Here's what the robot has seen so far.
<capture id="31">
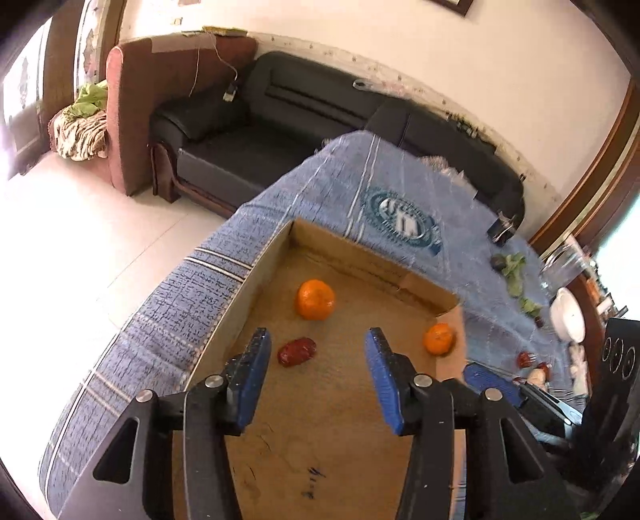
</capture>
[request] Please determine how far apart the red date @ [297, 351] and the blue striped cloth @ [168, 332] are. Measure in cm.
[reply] 9.8 centimeters
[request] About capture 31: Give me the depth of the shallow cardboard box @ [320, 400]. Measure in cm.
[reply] 16.7 centimeters
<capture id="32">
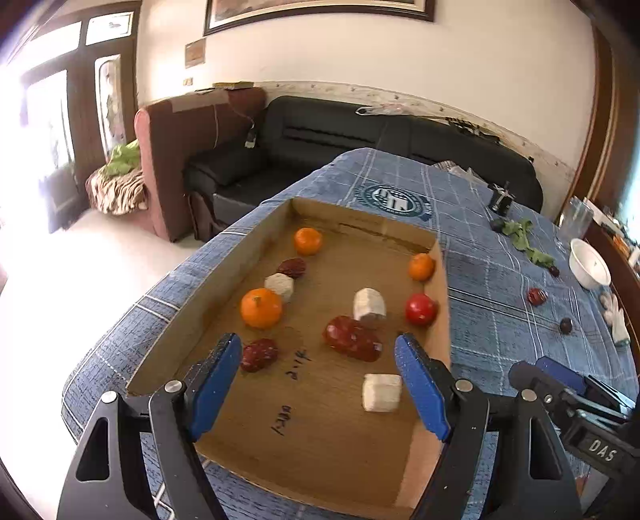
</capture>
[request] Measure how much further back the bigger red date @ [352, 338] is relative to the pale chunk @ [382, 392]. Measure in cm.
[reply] 3.4 centimeters
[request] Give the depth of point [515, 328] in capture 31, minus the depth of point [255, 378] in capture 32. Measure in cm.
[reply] 12.8 centimeters
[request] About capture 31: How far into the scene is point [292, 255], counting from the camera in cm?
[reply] 24.2 centimeters
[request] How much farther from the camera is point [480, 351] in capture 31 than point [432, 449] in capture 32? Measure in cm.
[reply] 14.3 centimeters
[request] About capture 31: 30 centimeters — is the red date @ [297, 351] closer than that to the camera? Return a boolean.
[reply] true
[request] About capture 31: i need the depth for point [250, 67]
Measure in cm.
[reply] 107.4 centimeters
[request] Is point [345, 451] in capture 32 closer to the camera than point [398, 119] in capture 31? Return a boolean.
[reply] true
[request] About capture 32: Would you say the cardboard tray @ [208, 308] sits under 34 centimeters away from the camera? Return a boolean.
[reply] true
